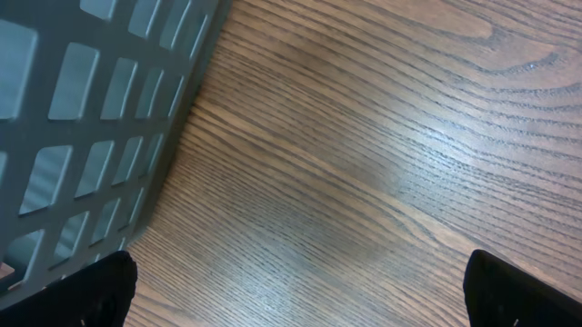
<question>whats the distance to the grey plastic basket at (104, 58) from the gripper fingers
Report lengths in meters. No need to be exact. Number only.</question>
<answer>0.10</answer>
